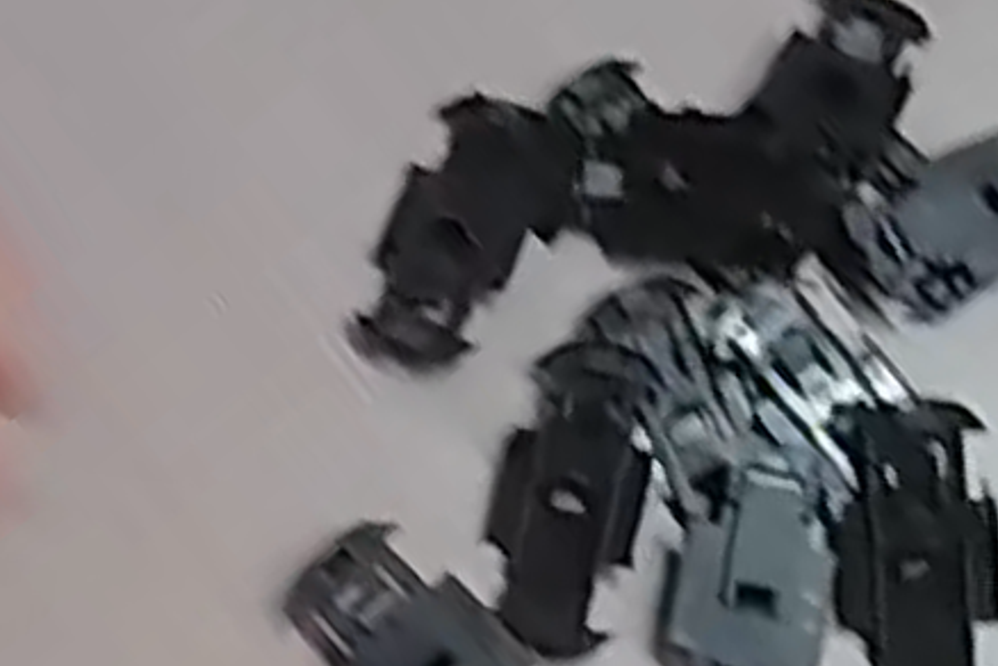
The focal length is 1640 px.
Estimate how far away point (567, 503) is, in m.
0.326
